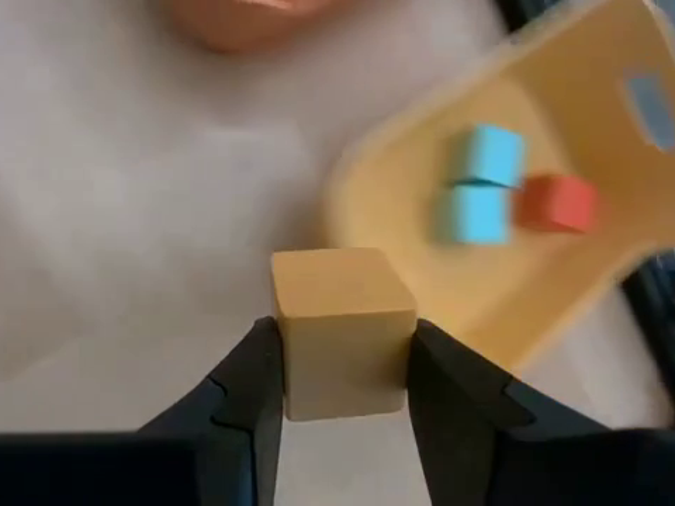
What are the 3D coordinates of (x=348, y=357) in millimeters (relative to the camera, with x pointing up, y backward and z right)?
(-22, -94, 2)

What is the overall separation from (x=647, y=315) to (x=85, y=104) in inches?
14.83

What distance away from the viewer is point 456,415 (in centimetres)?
7.1

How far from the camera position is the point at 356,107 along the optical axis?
0.259m

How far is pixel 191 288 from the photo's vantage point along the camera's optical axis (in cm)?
22.3

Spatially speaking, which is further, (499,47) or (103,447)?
(499,47)

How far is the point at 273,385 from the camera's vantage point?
7.8cm

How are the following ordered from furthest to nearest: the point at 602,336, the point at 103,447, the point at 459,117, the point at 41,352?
the point at 602,336 → the point at 459,117 → the point at 41,352 → the point at 103,447

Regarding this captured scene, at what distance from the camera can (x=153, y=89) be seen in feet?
0.708

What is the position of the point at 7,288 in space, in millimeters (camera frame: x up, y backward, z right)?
(-16, -191, -148)

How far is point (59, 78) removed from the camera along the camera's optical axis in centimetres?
19.9

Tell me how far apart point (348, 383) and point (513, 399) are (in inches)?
1.49

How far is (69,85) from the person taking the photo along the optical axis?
0.201 m

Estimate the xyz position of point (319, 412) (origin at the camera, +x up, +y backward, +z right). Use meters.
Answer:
(-0.035, -0.099, -0.004)

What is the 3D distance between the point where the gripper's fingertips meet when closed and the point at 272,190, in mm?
145

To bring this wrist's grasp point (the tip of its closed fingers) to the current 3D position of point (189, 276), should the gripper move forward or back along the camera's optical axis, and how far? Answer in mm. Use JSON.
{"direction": "forward", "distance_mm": 113}

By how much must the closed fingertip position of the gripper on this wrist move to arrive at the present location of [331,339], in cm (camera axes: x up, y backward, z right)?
(0.2, 1.8, -0.3)

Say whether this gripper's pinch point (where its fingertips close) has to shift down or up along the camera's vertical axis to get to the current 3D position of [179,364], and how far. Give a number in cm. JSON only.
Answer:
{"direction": "down", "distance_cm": 3.7}

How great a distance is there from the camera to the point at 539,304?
26.7cm

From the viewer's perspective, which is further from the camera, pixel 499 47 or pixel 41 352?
pixel 499 47

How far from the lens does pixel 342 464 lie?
0.255 metres

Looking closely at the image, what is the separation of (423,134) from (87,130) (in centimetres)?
18.0

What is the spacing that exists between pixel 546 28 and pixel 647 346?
258 mm

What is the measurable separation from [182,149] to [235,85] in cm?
4.4

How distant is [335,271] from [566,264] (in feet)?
0.748

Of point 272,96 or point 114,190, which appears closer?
point 114,190

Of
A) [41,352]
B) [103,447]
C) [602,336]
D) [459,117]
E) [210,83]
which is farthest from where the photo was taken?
[602,336]
